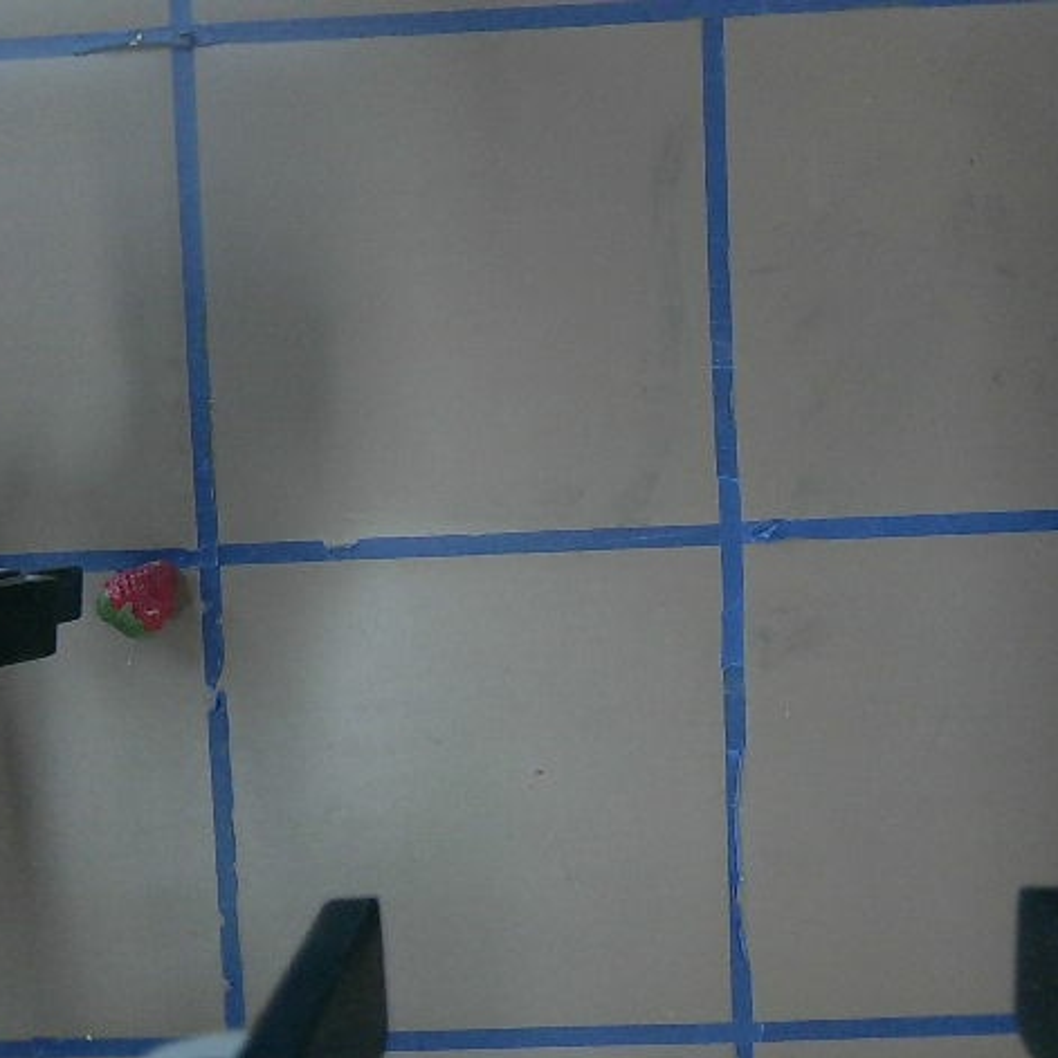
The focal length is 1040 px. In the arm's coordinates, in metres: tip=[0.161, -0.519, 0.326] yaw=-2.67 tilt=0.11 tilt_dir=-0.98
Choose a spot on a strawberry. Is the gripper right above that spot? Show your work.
Strawberry: at (140, 596)
Spot straight below the gripper: (658, 670)
Offset right in the image ≈ -0.228 m
Offset up in the image ≈ 0.041 m
Image right, in the arm's axes = (cos(yaw), sin(yaw)) = (cos(-2.67), sin(-2.67)) = (-0.891, -0.454)
Image up, in the arm's axes = (-sin(yaw), cos(yaw)) = (0.454, -0.891)
Move = offset right * image right + offset up * image up = -0.228 * (-0.891, -0.454) + 0.041 * (0.454, -0.891) = (0.222, 0.067) m
New position = tip + move = (0.161, -0.519) + (0.222, 0.067) = (0.383, -0.452) m
Length of the move = sqrt(0.222^2 + 0.067^2) = 0.232 m
Lined up (within 0.02 m)? 0.232 >= 0.02, so no
